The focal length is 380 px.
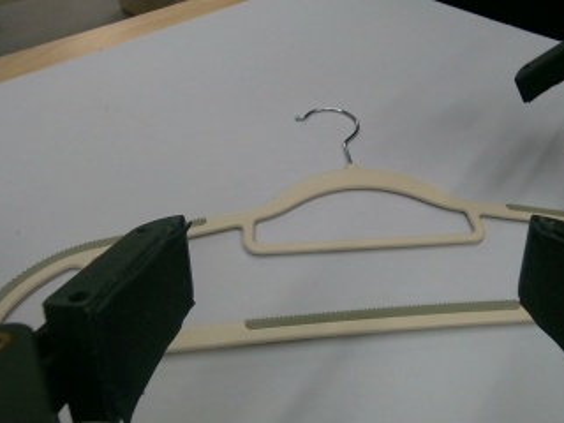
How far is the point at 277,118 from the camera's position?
1.056 feet

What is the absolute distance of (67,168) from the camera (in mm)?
282

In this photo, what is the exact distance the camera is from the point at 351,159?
286 mm

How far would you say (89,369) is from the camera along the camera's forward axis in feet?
0.21

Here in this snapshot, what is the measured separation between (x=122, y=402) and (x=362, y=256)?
6.91 inches

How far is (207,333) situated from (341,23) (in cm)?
39.5

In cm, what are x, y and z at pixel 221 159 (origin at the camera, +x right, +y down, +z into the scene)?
(-4.4, -3.8, 28.7)

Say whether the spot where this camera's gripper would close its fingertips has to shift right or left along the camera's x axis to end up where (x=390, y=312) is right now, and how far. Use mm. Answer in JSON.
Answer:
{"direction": "right", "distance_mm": 39}

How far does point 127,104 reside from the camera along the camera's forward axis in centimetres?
33.5

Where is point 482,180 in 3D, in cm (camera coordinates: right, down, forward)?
(14.8, -2.3, 27.0)

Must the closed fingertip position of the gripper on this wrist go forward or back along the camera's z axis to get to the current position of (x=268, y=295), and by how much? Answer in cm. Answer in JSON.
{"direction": "forward", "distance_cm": 9.9}

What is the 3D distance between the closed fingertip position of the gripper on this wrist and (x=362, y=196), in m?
0.15

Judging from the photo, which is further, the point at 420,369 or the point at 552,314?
the point at 420,369

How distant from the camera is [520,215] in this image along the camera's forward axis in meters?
0.24

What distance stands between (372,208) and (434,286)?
66 millimetres

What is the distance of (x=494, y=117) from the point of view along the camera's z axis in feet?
1.06

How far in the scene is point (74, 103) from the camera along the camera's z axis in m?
0.34

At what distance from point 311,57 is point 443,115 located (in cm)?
15.1

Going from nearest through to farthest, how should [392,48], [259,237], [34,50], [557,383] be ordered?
[557,383]
[259,237]
[392,48]
[34,50]

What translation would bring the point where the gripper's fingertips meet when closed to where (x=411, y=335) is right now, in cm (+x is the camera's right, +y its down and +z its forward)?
(4.8, 5.7, 8.1)

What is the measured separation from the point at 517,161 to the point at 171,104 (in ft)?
0.94

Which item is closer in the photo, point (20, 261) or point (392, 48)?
point (20, 261)

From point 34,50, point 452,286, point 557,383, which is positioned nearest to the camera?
point 557,383

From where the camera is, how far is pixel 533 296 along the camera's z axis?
0.09m

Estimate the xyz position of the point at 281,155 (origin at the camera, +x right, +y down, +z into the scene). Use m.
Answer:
(0.000, -0.042, 0.290)

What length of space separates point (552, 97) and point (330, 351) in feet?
1.10

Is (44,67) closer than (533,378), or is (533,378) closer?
(533,378)
